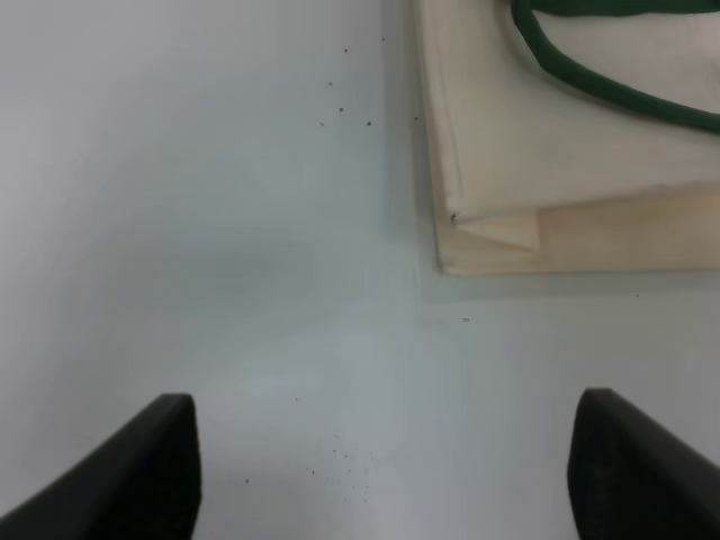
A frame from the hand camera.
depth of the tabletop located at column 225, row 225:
40.0 cm
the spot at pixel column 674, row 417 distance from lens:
34.1 cm
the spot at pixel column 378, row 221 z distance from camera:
40.3 cm
